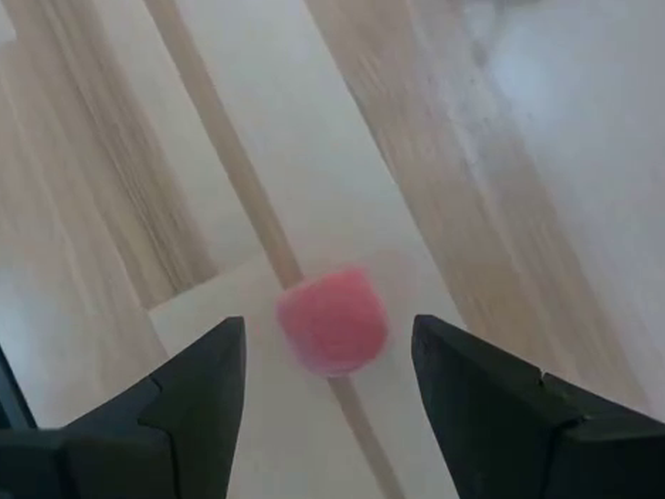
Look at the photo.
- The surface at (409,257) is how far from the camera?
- ~5.5 in
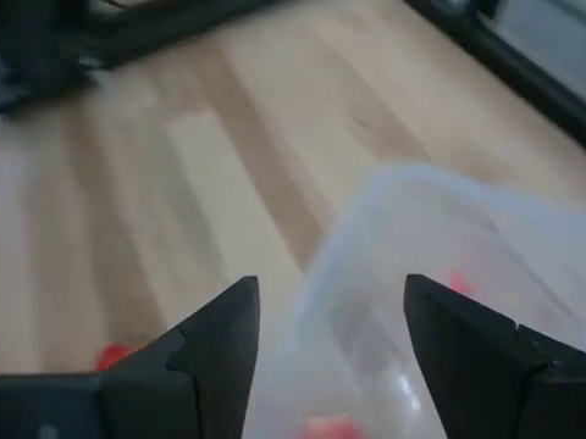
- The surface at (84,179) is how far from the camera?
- ~13.1 in
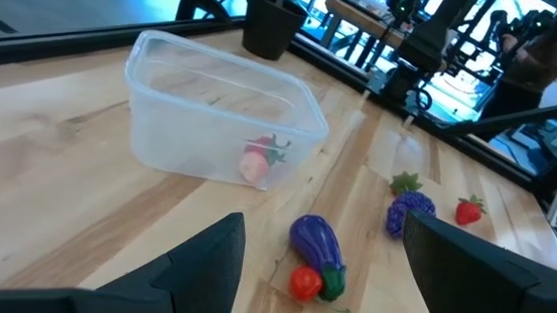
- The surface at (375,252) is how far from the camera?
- ~12.9 in
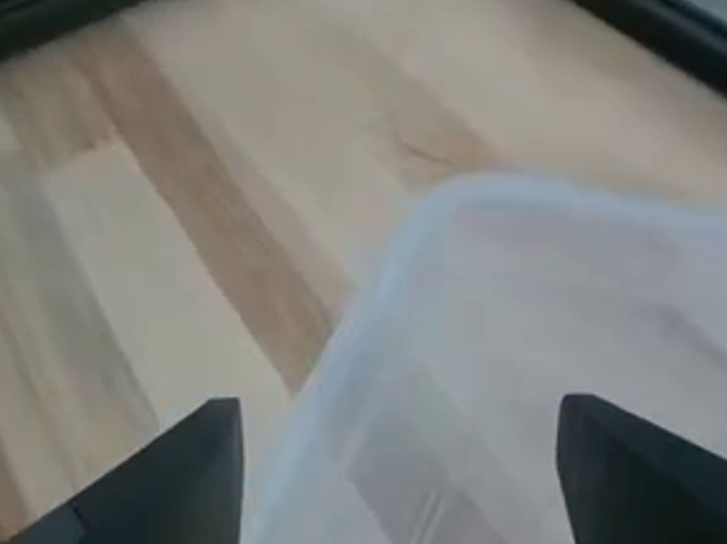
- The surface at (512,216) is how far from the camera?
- ~9.0 in
